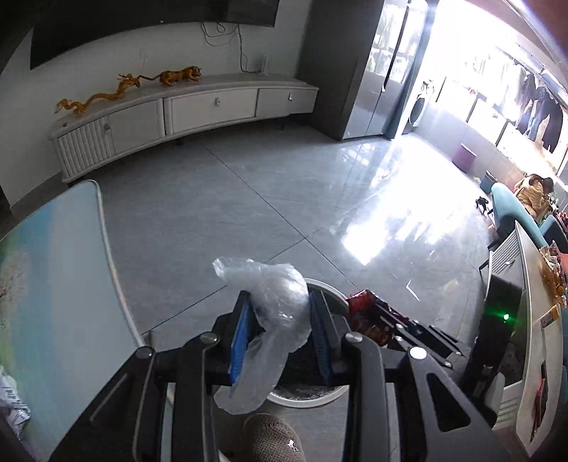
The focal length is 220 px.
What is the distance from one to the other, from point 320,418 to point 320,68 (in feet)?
6.801

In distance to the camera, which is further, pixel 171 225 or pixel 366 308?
pixel 171 225

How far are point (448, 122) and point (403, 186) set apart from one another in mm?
2485

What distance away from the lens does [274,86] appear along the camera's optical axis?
118.9 centimetres

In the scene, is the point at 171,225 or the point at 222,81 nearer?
the point at 171,225

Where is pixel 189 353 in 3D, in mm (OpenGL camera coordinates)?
(-31, -39, -63)

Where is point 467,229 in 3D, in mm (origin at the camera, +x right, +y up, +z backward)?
(1461, 84, -1245)

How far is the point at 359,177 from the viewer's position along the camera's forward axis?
1.287 meters

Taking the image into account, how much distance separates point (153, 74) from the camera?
0.823m

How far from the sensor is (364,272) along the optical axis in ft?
2.652

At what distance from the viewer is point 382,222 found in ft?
3.408

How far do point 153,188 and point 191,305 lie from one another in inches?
24.93

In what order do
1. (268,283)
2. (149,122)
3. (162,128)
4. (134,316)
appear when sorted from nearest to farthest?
(268,283) < (134,316) < (149,122) < (162,128)

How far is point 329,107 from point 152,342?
1.834 metres

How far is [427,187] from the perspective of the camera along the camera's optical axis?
1.495 m

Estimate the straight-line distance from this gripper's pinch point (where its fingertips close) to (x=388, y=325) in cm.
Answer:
11.5

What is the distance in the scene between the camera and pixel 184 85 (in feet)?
2.904

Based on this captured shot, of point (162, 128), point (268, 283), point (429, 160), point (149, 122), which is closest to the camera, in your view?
point (268, 283)

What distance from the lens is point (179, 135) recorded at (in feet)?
3.416

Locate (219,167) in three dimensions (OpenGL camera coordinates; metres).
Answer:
(-0.326, 0.385, -1.084)

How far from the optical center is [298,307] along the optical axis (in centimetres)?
10.9

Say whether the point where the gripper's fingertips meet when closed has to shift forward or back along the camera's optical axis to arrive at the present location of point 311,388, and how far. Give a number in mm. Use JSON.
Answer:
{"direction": "forward", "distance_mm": 196}

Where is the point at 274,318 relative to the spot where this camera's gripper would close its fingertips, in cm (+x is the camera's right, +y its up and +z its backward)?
(-0.3, -0.5, 2.4)

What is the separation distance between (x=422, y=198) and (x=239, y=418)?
165.7 centimetres

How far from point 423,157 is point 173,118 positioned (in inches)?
97.80

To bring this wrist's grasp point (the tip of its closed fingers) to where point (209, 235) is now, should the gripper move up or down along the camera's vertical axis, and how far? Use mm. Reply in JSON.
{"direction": "up", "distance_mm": 51}

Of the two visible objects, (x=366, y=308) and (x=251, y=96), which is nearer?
(x=366, y=308)
